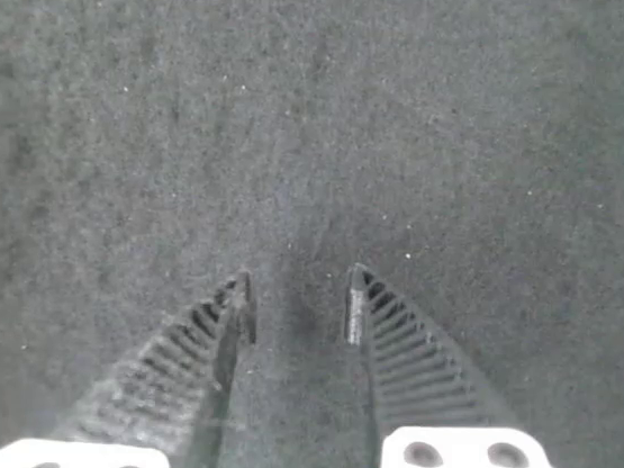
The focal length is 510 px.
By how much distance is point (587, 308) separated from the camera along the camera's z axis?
0.135m

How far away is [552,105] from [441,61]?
3.1cm

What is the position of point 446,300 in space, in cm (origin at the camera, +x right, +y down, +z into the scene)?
(3.5, 1.7, 13.5)

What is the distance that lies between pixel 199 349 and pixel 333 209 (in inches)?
2.16

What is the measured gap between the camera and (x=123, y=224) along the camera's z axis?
0.450 feet

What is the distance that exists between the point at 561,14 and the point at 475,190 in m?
0.051

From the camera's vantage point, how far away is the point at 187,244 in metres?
0.137

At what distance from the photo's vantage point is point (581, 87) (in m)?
0.133

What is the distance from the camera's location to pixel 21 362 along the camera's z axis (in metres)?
0.140

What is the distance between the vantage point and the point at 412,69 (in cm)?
13.4

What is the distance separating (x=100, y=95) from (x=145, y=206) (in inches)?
1.27

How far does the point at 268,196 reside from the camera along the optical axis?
0.136 m

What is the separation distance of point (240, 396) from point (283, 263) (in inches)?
1.48

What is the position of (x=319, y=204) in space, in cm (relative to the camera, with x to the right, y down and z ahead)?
(0.2, -0.8, 13.5)

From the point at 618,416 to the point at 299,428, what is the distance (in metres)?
0.083

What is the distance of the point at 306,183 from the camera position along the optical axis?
0.135 m

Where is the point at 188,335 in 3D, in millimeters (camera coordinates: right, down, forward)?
(-24, 20, 100)

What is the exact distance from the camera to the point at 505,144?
134mm
